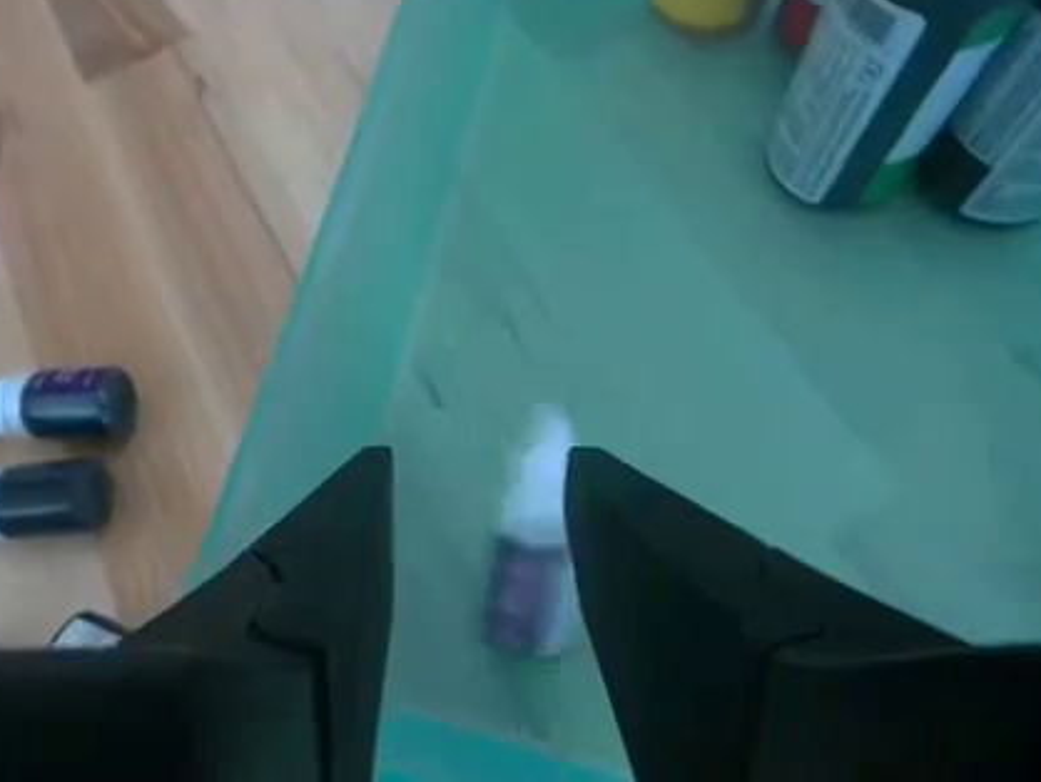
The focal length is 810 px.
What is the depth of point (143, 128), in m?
0.26
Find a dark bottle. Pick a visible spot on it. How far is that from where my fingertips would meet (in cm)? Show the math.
Where the fingertips would meet: pixel (481, 475), depth ≈ 10.9 cm
Dark bottle: pixel (61, 404), depth ≈ 20.2 cm
Forward = object depth - fingertip depth = 20.2 - 10.9 = 9.3 cm
Right of the fingertips ≈ -9.6 cm
Down from the fingertips ≈ -0.2 cm
Straight-line distance = sqrt(forward^2 + right^2 + down^2) = sqrt(9.3^2 + (-9.6)^2 + (-0.2)^2) = 13.4 cm
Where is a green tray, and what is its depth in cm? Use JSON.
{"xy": [890, 374], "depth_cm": 19.3}
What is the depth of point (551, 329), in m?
0.21
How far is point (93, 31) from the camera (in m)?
0.28
